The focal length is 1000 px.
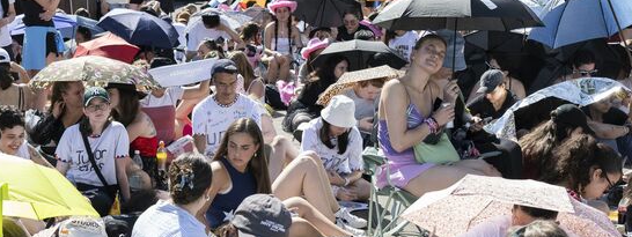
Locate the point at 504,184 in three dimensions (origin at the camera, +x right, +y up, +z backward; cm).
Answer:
(87, -30, -462)

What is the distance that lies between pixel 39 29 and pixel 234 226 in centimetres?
774

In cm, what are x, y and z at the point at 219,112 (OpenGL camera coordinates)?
(-80, 5, -822)

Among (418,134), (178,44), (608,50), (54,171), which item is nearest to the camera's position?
(54,171)

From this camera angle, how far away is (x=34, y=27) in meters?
10.9

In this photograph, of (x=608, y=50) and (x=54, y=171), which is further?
(x=608, y=50)

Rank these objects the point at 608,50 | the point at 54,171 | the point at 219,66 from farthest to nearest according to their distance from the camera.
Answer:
the point at 608,50 > the point at 219,66 > the point at 54,171

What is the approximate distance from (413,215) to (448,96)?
216 cm

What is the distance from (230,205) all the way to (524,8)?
3.27 metres

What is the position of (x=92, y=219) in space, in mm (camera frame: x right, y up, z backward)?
(-1539, -692, -6781)

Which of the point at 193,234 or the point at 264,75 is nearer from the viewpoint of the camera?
the point at 193,234

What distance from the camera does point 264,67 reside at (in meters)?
15.0

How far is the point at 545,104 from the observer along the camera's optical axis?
8.39m

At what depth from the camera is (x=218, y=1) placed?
20437mm

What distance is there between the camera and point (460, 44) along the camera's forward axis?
32.6ft

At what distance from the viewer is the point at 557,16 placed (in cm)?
935

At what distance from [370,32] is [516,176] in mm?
6544

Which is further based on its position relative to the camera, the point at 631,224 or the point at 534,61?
the point at 534,61

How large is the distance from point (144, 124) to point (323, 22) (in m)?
7.41

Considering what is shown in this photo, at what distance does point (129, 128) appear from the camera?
822cm

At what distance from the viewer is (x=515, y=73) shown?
36.8ft

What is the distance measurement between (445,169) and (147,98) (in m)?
3.61

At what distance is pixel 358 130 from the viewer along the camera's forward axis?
8604mm
